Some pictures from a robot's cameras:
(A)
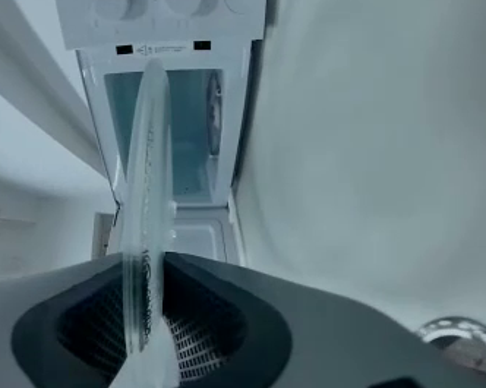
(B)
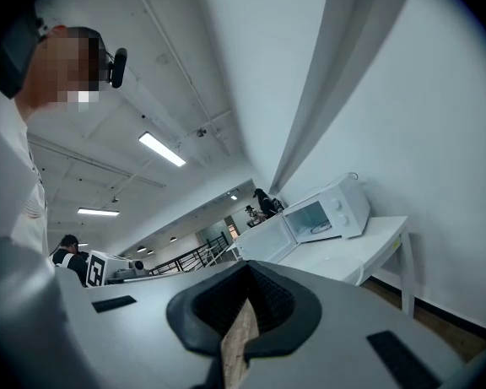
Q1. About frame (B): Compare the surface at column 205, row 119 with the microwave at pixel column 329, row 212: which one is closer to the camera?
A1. The microwave at pixel column 329, row 212

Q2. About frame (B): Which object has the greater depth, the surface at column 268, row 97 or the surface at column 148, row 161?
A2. The surface at column 148, row 161

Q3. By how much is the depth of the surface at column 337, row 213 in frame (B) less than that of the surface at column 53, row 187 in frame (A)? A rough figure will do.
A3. 132 centimetres

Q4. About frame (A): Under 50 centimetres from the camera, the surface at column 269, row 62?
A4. Yes

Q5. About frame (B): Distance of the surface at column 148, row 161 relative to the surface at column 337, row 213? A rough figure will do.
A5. 370 centimetres

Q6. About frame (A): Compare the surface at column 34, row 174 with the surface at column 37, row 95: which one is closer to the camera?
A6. The surface at column 37, row 95

